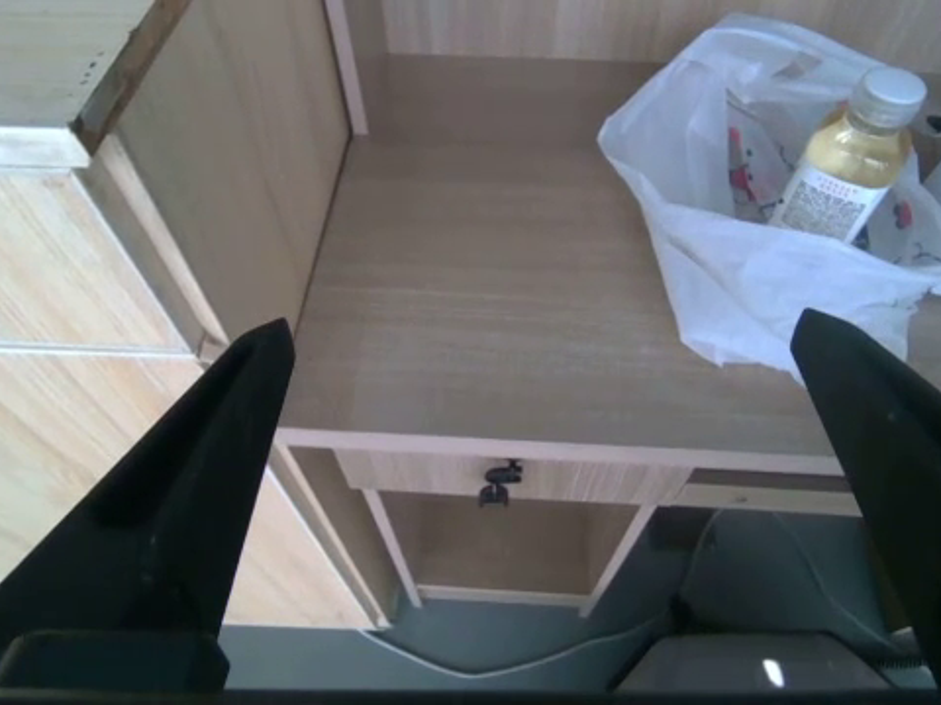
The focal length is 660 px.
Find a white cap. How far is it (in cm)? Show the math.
Location: (887, 96)
Edges: (860, 82), (916, 110)
Span in pixels = √((916 - 860)² + (110 - 82)²) = 63 px
Actual span ≈ 3.6 cm
Distance = focal length × actual span / span in pixels = 660 × 3.6 / 63 = 37.7 cm
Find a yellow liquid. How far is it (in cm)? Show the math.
Location: (857, 155)
Edges: (816, 133), (902, 165)
Span in pixels = √((902 - 816)² + (165 - 133)²) = 92 px
Actual span ≈ 5.5 cm
Distance = focal length × actual span / span in pixels = 660 × 5.5 / 92 = 39.5 cm
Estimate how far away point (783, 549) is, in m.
1.086
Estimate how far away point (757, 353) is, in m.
0.438
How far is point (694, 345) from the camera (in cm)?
45.9
